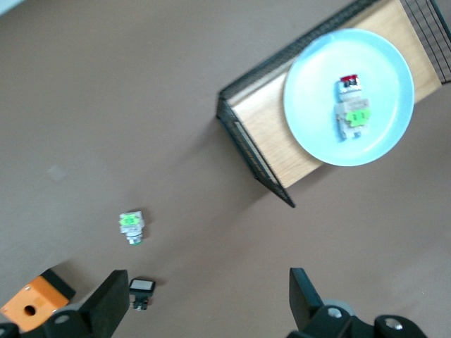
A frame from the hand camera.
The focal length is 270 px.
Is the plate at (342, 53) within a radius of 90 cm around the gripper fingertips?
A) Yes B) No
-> A
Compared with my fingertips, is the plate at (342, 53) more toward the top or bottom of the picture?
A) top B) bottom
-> A
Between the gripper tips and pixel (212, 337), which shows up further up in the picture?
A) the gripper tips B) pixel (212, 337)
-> A
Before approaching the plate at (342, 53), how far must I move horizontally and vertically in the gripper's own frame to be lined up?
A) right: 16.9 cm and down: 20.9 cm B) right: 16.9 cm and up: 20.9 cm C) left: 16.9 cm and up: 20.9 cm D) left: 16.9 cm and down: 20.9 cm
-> B
